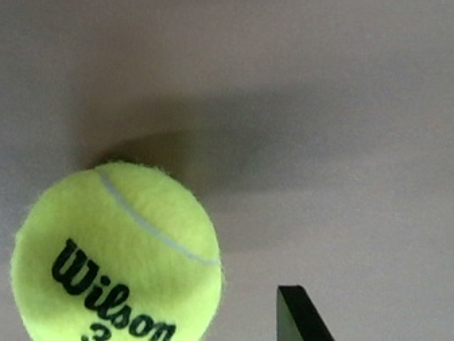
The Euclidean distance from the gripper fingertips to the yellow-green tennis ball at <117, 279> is 0.026 meters.
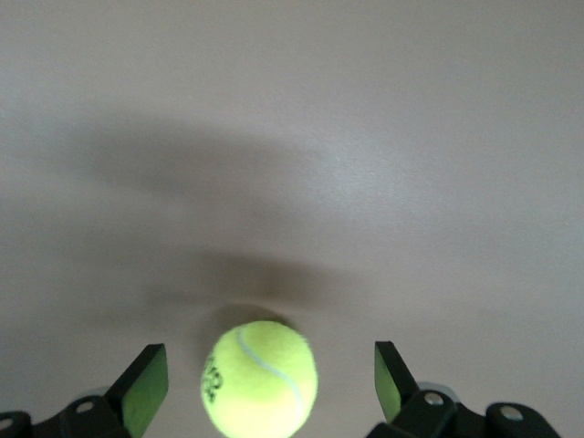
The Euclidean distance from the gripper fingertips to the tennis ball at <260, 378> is 0.038 meters.
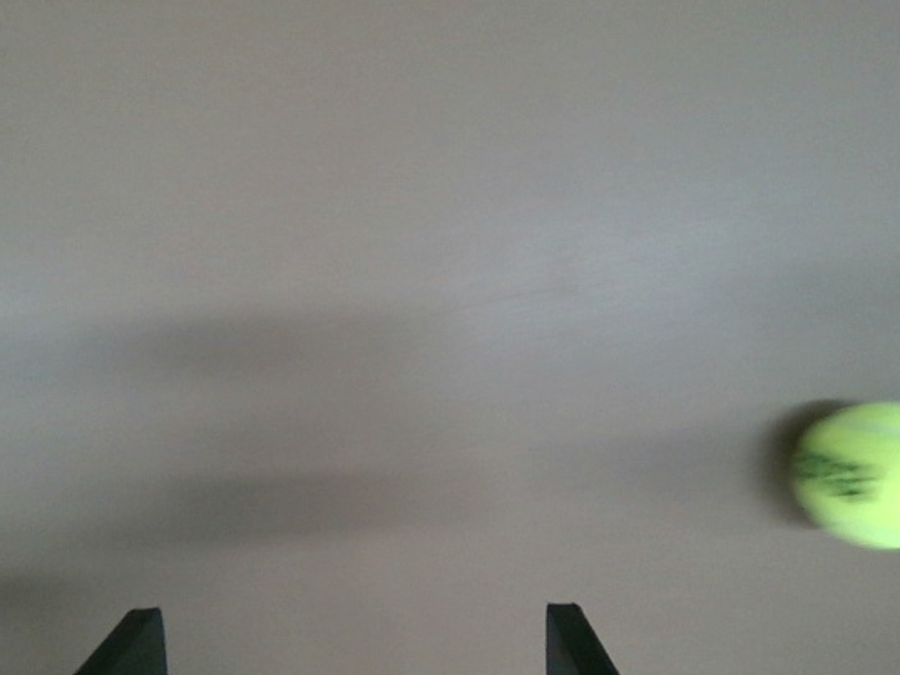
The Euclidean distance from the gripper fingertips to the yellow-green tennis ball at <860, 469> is 0.257 meters.
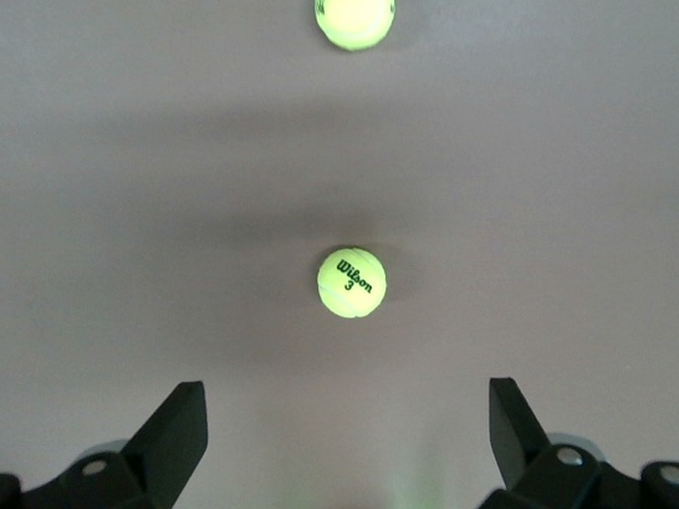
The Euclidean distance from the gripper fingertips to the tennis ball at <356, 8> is 0.307 meters.
